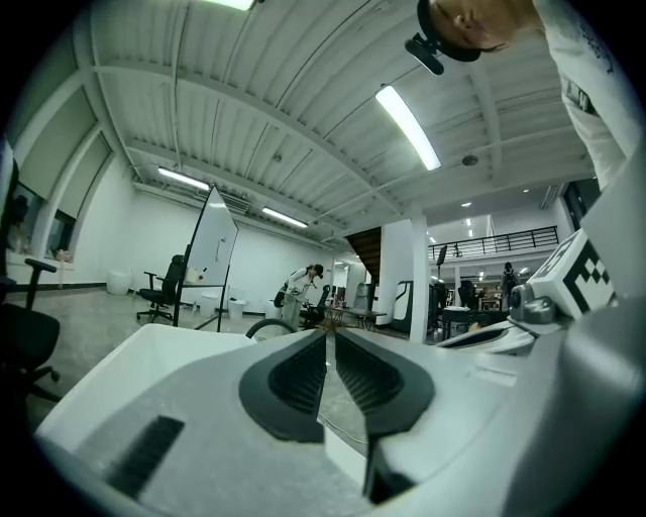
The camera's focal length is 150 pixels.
What's the depth to the point at (350, 240)?
A. 8.07 m
B. 4.62 m
B

what is distance of the point at (279, 154) to the camera
A. 2.11 m
B. 7.63 m
C. 1.11 m
D. 4.01 m
A

From this vantage point, how far off is the point at (427, 304)?
A. 2.25 m
B. 1.41 m
A

Along the viewing direction, how far away is the point at (356, 195)?
A. 0.62 m
B. 2.95 m
C. 0.28 m
D. 1.35 m
B

Which is the far one, the point at (414, 260) or the point at (275, 196)?
A. the point at (275, 196)
B. the point at (414, 260)
A

